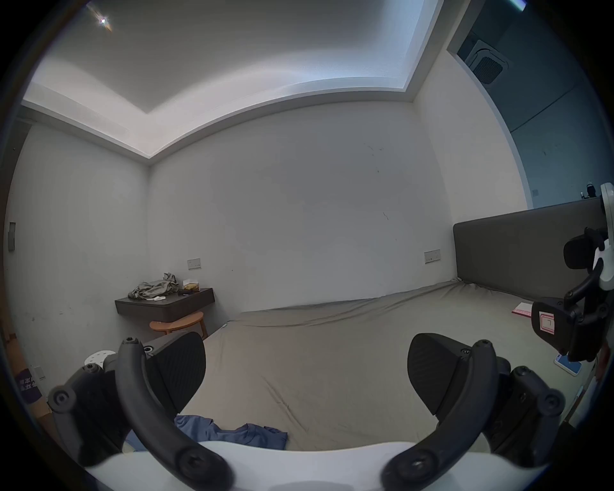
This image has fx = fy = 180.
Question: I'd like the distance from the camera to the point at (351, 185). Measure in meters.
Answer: I'd say 1.427 m.

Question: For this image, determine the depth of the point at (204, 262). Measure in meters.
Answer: 1.567 m from the camera.

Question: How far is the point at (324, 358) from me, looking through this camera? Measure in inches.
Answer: About 27.4 in from the camera.

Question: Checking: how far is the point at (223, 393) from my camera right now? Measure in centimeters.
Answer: Somewhere near 48.2 cm.

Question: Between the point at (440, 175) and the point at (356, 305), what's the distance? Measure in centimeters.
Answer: It's about 143.8 cm.

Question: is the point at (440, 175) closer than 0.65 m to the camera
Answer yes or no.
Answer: No

